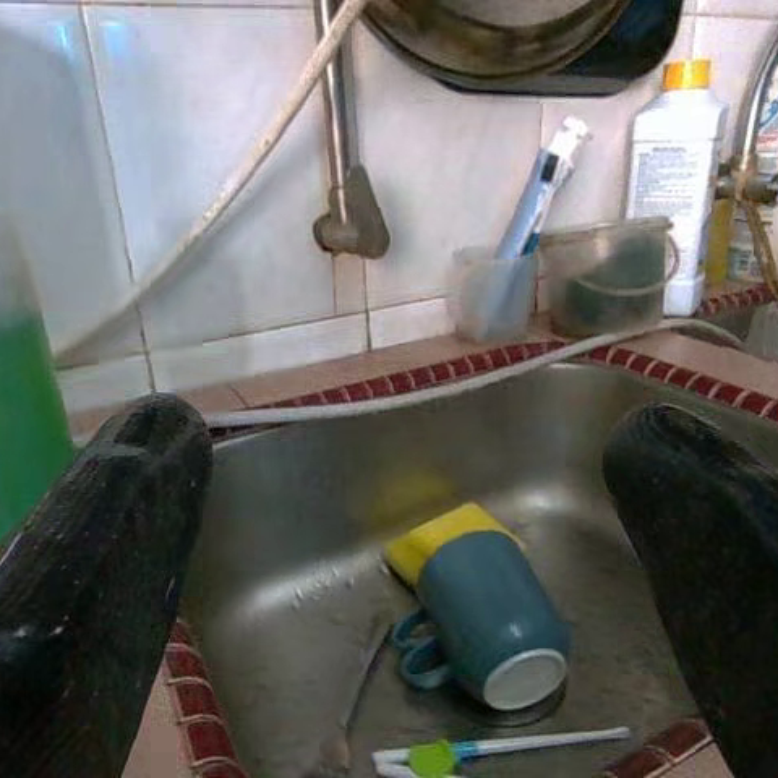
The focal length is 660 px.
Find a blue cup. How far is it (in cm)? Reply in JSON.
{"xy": [490, 632], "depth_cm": 40.9}
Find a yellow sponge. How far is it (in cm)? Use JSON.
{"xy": [407, 555], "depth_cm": 52.5}
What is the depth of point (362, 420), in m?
0.498
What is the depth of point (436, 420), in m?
0.529
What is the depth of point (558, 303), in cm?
58.0
